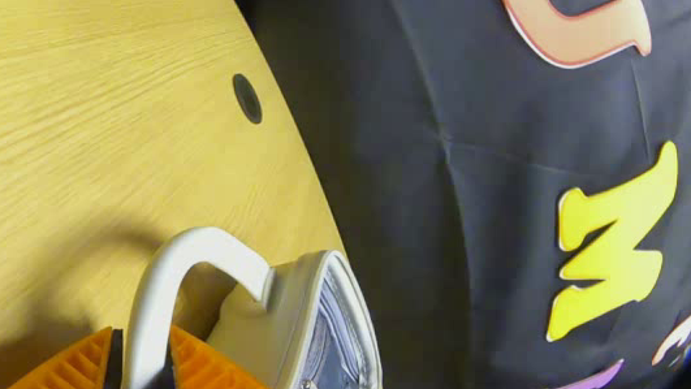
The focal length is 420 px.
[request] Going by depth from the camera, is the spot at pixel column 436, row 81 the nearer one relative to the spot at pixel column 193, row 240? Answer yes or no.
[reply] No.
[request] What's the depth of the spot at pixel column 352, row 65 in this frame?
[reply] Approximately 17.5 inches.
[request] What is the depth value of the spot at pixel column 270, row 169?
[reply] Approximately 13.9 inches.
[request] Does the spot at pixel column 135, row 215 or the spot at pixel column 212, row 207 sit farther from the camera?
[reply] The spot at pixel column 212, row 207.
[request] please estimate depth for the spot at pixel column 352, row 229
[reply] Approximately 22.5 inches.
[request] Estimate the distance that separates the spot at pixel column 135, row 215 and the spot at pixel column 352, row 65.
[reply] Approximately 13.6 inches.
